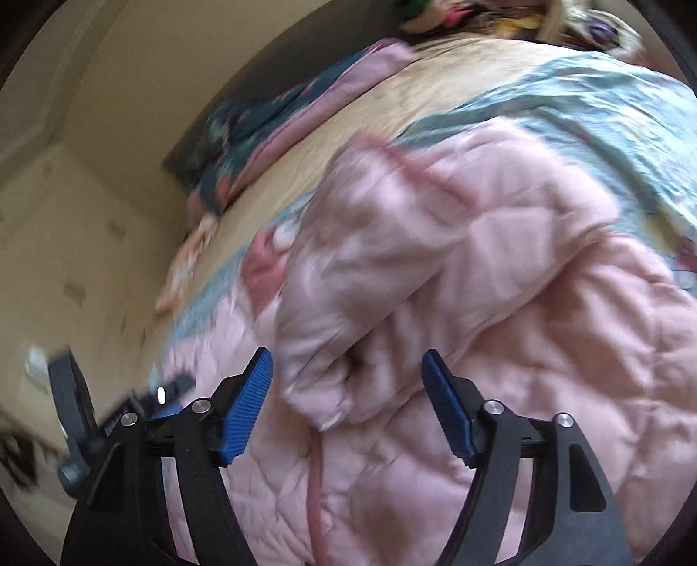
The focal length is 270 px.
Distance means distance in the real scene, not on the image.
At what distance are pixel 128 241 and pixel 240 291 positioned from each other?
98.24 inches

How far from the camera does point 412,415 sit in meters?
0.13

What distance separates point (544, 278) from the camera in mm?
114

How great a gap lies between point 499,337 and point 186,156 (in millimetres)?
2258

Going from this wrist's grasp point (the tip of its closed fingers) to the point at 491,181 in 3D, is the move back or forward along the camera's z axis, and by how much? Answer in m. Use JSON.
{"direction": "forward", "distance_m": 0.026}

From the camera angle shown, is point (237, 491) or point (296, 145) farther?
point (296, 145)

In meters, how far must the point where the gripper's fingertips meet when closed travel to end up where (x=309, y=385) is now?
0.04

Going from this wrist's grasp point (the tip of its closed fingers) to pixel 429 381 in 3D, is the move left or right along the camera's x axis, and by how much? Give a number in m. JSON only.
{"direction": "right", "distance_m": 0.032}

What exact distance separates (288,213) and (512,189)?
431 millimetres

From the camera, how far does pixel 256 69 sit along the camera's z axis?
1295 millimetres

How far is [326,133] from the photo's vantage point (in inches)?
30.60

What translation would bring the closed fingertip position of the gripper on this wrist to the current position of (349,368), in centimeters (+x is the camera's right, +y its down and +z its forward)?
(0.1, 1.5, 2.8)

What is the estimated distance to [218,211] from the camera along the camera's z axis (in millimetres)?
1207

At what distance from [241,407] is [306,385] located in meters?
0.07

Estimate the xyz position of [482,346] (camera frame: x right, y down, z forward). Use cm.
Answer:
(7.6, 3.4, 13.2)

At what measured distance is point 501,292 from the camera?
4.89 inches

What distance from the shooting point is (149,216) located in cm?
221.2

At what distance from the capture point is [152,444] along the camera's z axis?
0.06 metres

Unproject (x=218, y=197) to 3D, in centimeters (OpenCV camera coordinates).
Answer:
(-63.0, -43.2, 115.2)

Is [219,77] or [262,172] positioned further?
[219,77]

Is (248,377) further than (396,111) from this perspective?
No

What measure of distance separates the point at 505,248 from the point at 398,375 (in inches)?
3.72

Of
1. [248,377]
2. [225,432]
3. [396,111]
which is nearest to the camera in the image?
[225,432]

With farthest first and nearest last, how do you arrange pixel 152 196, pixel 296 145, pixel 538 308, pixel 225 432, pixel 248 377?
pixel 152 196, pixel 296 145, pixel 538 308, pixel 248 377, pixel 225 432

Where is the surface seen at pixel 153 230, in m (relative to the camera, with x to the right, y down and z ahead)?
(-2.028, -0.572, 2.221)

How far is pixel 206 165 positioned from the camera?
4.137 ft

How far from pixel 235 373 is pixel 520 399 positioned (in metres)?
0.29
